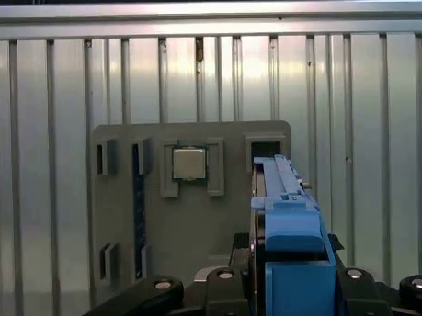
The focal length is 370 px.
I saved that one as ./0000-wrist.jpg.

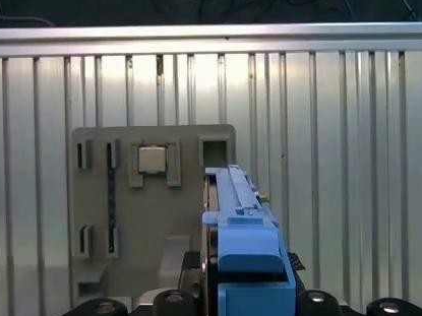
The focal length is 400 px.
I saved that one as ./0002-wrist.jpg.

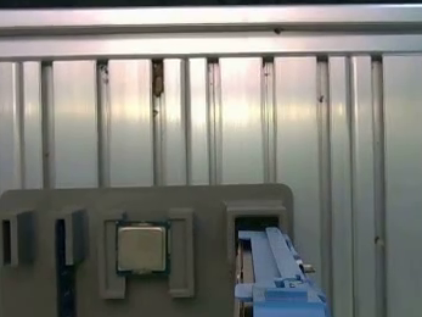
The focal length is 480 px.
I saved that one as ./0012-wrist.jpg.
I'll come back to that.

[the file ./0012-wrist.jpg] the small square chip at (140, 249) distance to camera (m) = 0.327
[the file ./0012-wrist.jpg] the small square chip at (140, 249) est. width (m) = 0.034
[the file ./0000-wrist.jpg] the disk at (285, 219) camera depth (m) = 0.119
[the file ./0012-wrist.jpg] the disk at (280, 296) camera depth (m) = 0.129
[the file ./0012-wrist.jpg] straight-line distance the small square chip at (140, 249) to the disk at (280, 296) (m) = 0.215
